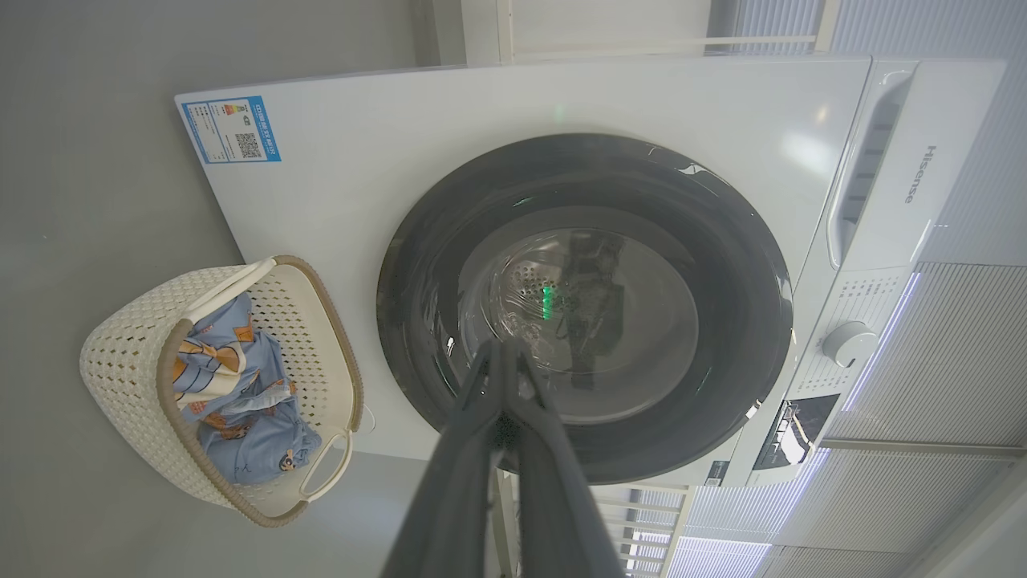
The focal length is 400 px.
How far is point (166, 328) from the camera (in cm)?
31.8
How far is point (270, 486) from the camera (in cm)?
47.1
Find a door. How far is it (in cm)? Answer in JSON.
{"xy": [417, 304], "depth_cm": 45.5}
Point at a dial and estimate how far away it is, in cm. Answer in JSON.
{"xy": [850, 343], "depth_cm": 42.1}
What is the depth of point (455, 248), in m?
0.418
